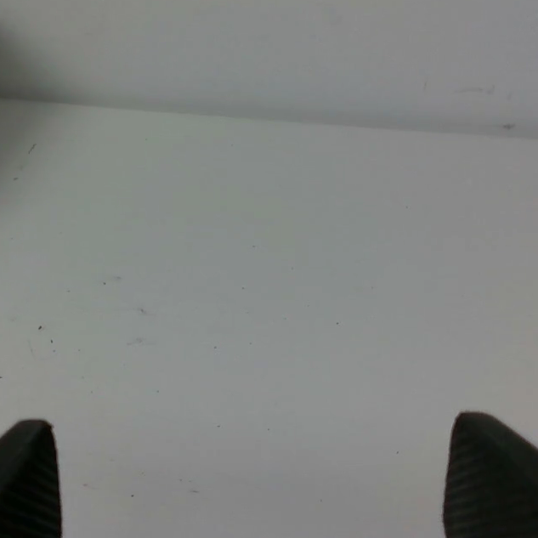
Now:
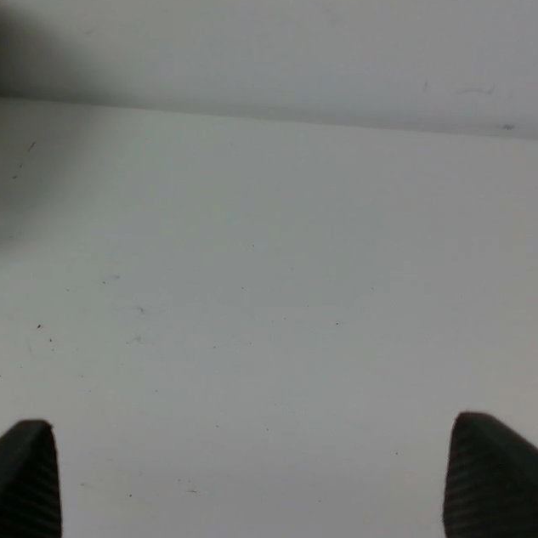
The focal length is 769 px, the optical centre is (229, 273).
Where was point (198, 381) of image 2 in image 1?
[199, 382]
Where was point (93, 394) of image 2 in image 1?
[94, 396]
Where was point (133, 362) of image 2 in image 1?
[134, 363]
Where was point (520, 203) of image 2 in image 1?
[521, 203]
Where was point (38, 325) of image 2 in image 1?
[39, 327]
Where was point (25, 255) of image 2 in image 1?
[25, 256]
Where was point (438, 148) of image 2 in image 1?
[439, 148]
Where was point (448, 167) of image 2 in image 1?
[448, 167]
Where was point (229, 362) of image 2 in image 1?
[229, 363]
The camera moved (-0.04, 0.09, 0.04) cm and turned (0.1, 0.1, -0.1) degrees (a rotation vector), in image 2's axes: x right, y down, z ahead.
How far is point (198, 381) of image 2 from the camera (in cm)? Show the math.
Match in image 1: (199, 382)
Lens distortion: small
Corrected for the turn = (199, 382) rotated by (-0.1, -0.1, 0.1) degrees = (197, 383)
Shift in y = 383 - 381 = 2 px, too small to triangulate
Depth ≈ 34.3 cm
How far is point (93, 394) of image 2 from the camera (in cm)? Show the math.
Match in image 1: (94, 396)
Lens distortion: small
Corrected for the turn = (94, 396) rotated by (-0.1, -0.1, 0.1) degrees = (92, 397)
Shift in y = 397 - 394 = 3 px, too small to triangulate
Depth ≈ 33.4 cm
